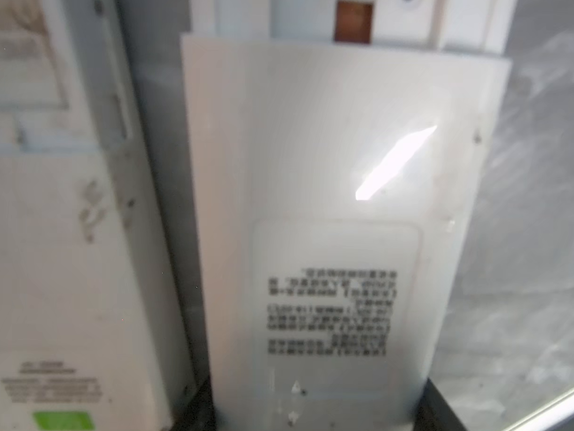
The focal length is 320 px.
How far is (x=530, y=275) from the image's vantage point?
0.076 metres

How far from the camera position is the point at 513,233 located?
0.072m

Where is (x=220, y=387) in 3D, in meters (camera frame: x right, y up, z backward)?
(-0.015, -0.037, -0.076)

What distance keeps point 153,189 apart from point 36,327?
1.49 inches

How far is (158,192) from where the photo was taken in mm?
79

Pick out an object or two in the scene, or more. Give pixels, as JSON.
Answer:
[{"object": "white remote control", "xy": [341, 152]}]

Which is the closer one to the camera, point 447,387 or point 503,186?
point 503,186

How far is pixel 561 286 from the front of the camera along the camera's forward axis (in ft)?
0.248

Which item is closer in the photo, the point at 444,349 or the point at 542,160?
the point at 542,160

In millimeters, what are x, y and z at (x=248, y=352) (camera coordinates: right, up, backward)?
(-8, -28, -71)

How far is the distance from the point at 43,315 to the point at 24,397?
2.8 centimetres

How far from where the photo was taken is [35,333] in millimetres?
78

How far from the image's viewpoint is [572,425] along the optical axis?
116 mm

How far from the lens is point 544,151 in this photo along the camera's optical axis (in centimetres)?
6.4

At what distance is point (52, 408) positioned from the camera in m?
0.087

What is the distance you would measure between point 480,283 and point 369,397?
1.54 inches

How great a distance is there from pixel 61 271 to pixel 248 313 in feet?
0.129
